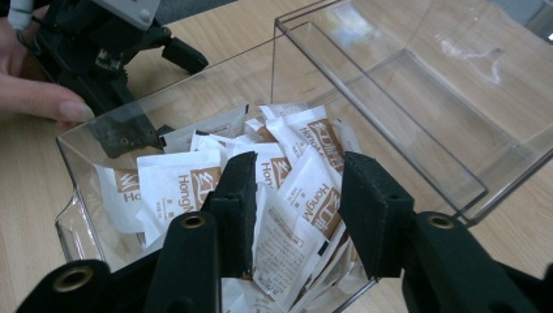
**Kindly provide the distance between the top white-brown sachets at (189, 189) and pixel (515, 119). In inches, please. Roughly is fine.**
Around 13 inches

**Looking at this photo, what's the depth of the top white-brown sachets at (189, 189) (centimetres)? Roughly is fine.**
Around 17 centimetres

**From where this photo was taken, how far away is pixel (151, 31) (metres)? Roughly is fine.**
Around 0.25 metres

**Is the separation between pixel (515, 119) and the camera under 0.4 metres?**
Yes

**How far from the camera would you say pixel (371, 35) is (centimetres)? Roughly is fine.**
Around 30 centimetres

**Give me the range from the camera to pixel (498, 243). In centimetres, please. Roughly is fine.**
Around 23 centimetres

